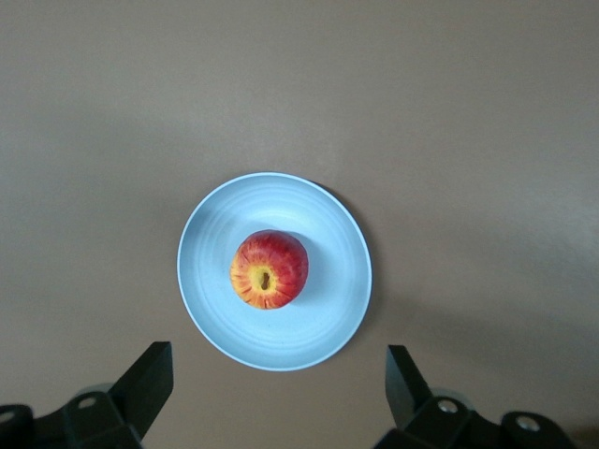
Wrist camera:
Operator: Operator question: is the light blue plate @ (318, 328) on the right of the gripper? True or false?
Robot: true
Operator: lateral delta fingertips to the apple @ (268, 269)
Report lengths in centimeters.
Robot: left 2.0
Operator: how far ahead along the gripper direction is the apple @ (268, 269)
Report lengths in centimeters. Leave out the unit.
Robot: 15.1
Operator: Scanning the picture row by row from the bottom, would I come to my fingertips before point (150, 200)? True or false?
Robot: true
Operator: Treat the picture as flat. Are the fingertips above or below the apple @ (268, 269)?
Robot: below
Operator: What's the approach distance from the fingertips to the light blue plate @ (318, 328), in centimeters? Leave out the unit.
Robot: 19.7
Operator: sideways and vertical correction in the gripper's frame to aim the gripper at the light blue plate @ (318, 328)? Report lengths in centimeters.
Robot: right 2.6, down 5.6
